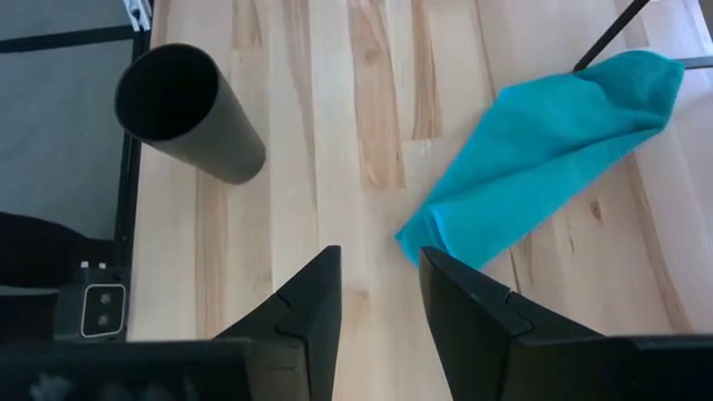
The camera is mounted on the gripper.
- remaining fingertip advance to the crumpled teal cloth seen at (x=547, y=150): 23.7 cm
- L/R offset from the fingertips to the crumpled teal cloth: 16.9 cm right
